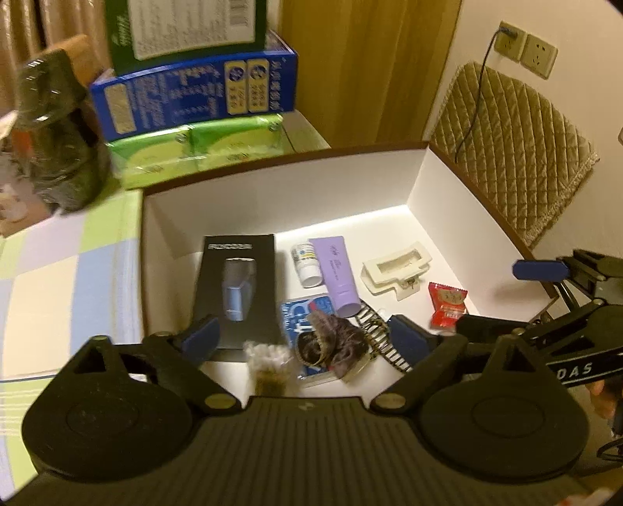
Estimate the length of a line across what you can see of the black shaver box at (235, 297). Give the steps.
Real span ~ 7.7 cm
Edge pixels: (194, 300), (275, 295)
Span in pixels = sqrt((275 - 194)**2 + (300 - 295)**2) = 81 px
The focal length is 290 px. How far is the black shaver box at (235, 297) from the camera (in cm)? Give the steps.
Depth = focal length * real span / span in pixels = 290 * 7.7 / 81 = 27.6 cm
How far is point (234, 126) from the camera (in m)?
0.367
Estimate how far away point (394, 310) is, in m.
0.313
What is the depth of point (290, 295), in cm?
31.8
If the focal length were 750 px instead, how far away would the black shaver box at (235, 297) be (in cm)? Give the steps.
Depth = focal length * real span / span in pixels = 750 * 7.7 / 81 = 71.3 cm
